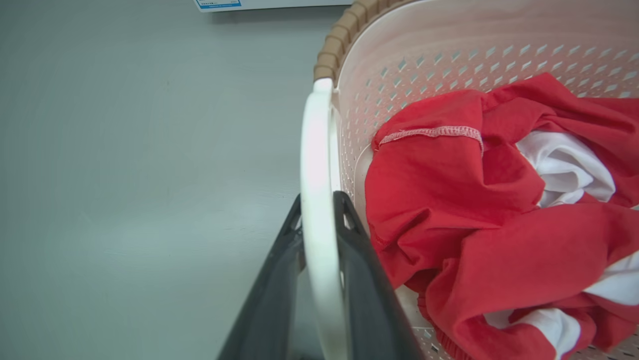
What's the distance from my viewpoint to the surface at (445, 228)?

0.158 m

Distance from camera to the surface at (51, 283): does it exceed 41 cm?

no

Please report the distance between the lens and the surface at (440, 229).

0.158 m

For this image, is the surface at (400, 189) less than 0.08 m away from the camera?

no

